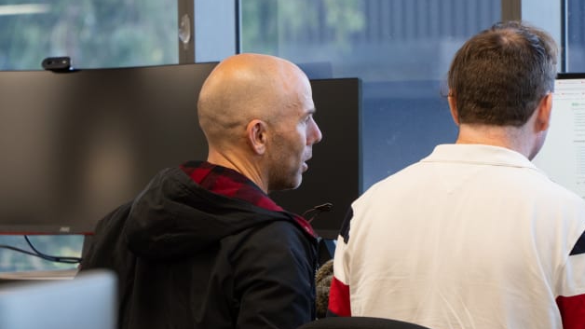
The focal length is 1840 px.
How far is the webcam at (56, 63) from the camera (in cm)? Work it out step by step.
Edge pixels: (41, 65), (71, 64)
Actual span ≈ 9.6 cm
Span in pixels = √((71 − 41)² + (65 − 64)²) = 30 px
Distance from the camera = focal length × actual span / span in pixels = 1840 × 9.6 / 30 = 588.8 cm
